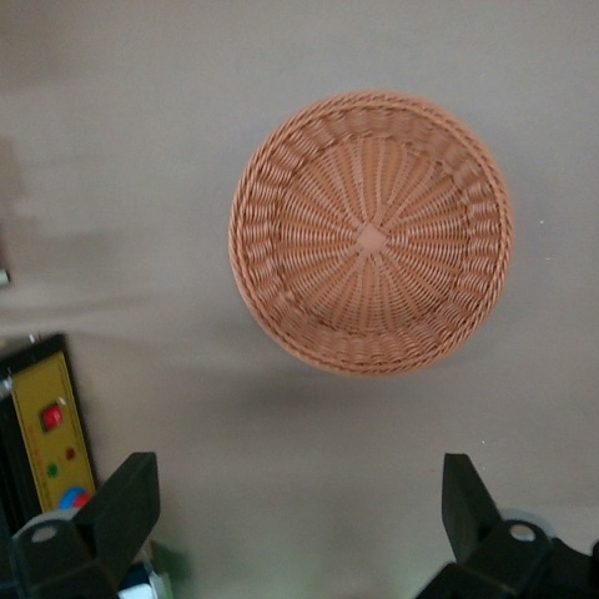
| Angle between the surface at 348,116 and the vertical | 29° |
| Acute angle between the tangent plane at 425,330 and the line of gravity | 37° |
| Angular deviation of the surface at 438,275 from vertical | 88° |
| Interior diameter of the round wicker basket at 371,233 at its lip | 0.274 meters |
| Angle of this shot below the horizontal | 78° |
